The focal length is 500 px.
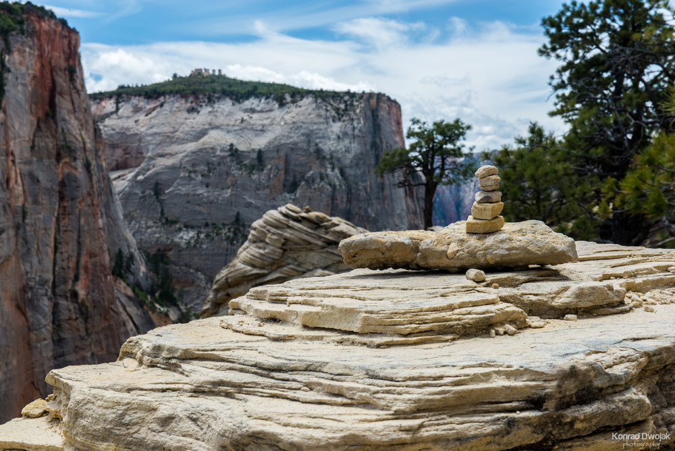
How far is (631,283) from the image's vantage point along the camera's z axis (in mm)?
9844

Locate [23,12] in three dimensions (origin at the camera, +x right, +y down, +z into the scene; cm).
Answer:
(-2820, -1911, 4506)

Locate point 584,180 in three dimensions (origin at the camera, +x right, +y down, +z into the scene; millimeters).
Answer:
(10248, -1864, 20859)

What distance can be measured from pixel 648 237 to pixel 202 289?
62.4 m

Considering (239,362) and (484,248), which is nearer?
(239,362)

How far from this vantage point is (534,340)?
7.20 metres

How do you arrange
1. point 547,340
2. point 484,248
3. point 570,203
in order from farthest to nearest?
point 570,203 > point 484,248 > point 547,340

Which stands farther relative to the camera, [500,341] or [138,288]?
[138,288]

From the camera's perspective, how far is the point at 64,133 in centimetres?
4750

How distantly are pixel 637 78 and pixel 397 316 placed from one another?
66.5 feet

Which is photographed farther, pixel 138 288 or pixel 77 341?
pixel 138 288

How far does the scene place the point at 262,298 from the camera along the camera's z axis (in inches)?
404

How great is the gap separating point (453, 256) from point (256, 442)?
5812 mm

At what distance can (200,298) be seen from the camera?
73.8 meters

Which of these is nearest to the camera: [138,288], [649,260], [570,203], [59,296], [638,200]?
[649,260]

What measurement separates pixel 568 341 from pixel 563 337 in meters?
0.31

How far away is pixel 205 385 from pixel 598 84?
2359cm

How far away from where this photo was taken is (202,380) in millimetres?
6902

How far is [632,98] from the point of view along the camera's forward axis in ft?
68.6

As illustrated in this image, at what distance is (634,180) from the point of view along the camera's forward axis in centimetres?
1391

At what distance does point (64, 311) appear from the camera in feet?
143

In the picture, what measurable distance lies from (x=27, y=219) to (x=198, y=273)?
1400 inches

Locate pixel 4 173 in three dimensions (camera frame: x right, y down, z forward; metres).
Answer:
(-25.25, -3.91, 38.06)
